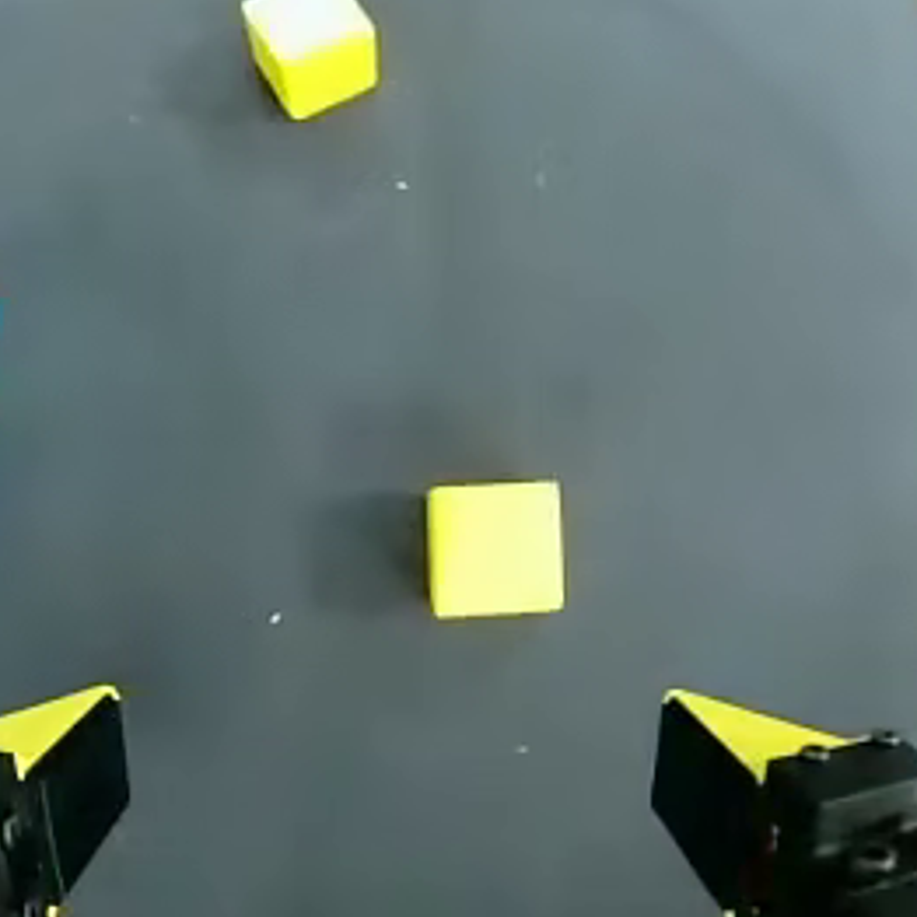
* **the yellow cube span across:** 3.1 cm.
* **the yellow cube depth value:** 16.6 cm.
